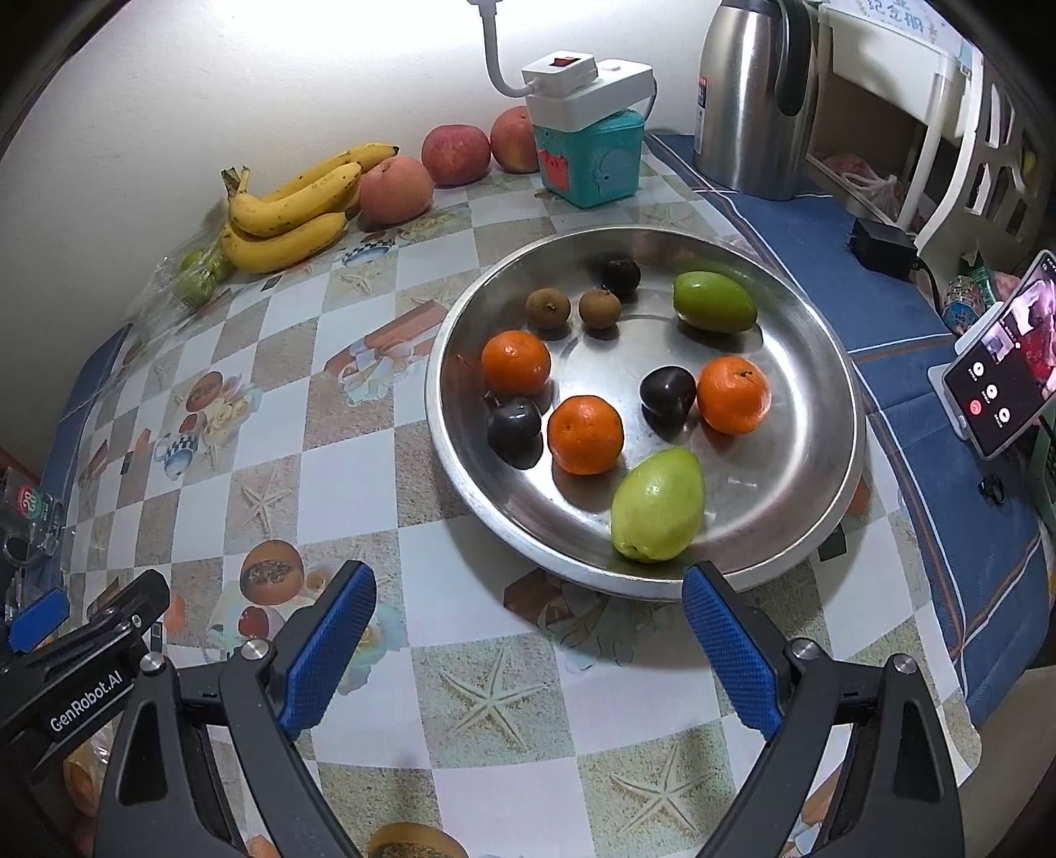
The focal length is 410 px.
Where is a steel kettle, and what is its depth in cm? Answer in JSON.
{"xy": [764, 153], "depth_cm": 26.4}
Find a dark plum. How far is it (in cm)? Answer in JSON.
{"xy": [668, 389], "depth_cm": 18.6}
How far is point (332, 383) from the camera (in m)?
0.246
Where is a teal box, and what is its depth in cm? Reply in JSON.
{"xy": [592, 165], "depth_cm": 26.0}
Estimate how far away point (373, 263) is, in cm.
29.9
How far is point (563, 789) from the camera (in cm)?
13.0
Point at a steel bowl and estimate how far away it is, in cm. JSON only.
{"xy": [783, 484], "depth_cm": 17.5}
